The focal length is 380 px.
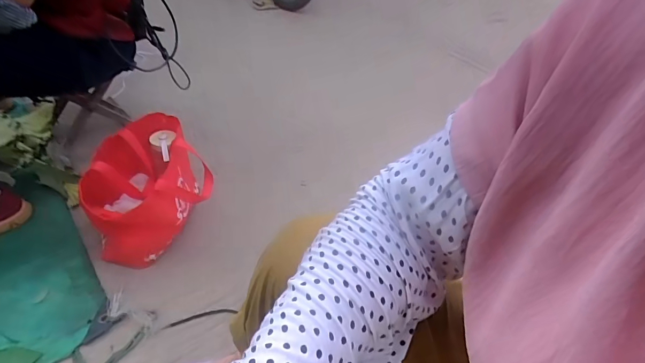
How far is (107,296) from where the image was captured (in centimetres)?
81.6

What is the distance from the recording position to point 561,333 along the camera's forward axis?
211mm

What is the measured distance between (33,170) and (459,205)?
1266 millimetres

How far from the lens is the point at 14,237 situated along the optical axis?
0.933 m

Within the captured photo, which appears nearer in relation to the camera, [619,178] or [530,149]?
[619,178]

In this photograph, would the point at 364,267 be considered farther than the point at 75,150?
No

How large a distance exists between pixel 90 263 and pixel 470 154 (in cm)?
94.0

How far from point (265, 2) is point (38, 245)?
5.638 ft

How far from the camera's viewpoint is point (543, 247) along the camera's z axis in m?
0.226

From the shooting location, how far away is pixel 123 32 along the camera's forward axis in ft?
3.509

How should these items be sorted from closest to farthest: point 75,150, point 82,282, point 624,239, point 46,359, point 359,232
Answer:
point 624,239, point 359,232, point 46,359, point 82,282, point 75,150

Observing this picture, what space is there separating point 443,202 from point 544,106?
0.325 ft

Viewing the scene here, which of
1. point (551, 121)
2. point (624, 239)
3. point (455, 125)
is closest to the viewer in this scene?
point (624, 239)

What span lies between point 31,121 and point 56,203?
442 mm

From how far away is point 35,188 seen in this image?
1043 millimetres

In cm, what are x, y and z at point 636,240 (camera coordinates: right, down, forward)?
(15.0, 2.8, 18.0)

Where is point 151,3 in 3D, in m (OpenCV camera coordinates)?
(-0.500, -0.520, 1.104)

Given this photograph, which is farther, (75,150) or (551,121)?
(75,150)

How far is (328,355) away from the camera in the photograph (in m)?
0.265

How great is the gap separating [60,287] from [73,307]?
0.235ft

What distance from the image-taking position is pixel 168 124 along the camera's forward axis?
0.983m

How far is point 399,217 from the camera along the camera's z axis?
0.308m

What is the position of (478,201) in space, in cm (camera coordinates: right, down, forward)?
(11.1, 1.4, 26.9)
